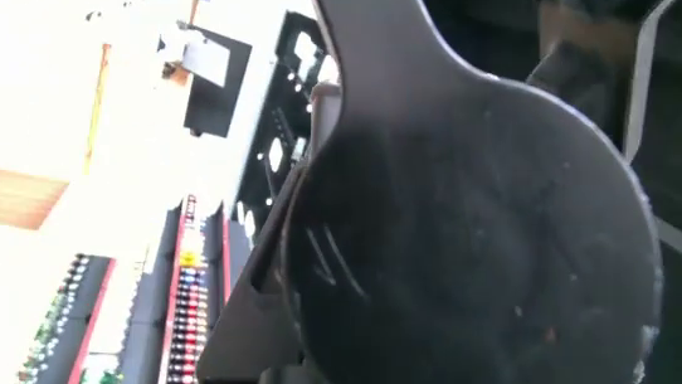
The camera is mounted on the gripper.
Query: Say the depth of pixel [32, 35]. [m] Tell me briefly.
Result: Pixel [32, 35] is at a depth of 0.807 m.
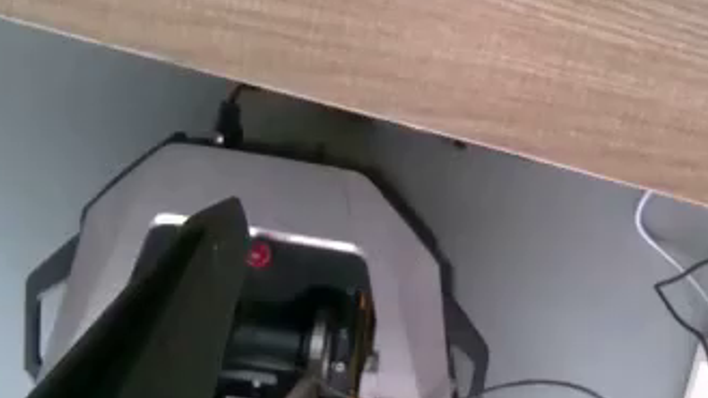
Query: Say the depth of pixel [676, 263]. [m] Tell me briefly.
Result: Pixel [676, 263] is at a depth of 1.012 m.
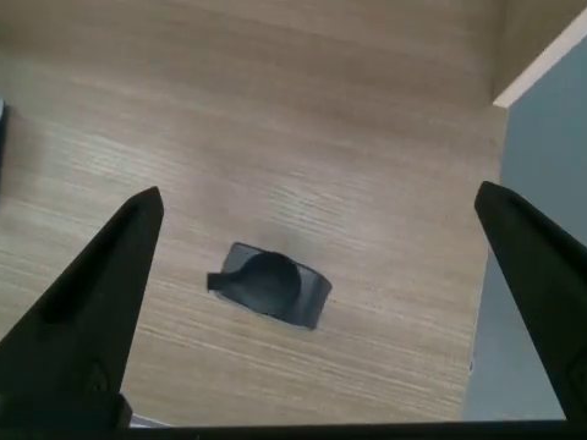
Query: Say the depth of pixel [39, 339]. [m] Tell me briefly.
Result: Pixel [39, 339] is at a depth of 0.070 m.
